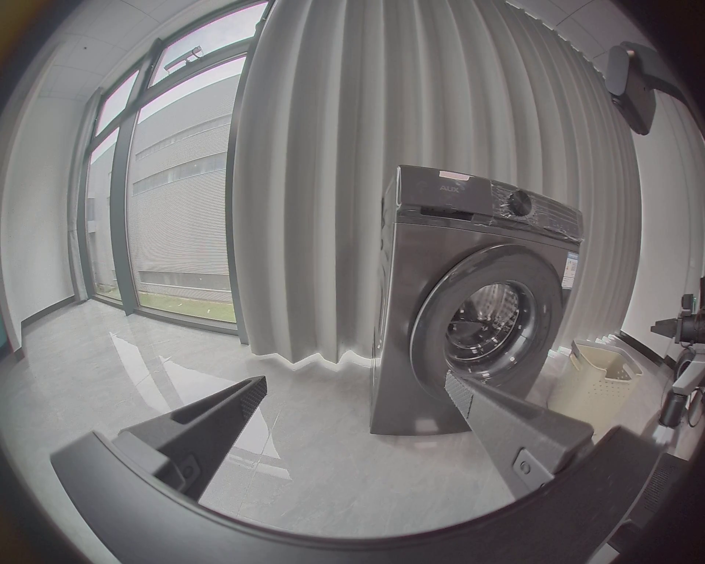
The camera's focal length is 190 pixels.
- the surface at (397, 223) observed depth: 377 mm
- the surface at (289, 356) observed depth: 903 mm
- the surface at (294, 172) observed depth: 704 mm
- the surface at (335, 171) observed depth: 687 mm
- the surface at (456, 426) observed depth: 517 mm
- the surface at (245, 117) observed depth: 613 mm
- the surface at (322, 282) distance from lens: 840 mm
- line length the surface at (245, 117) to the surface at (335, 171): 509 mm
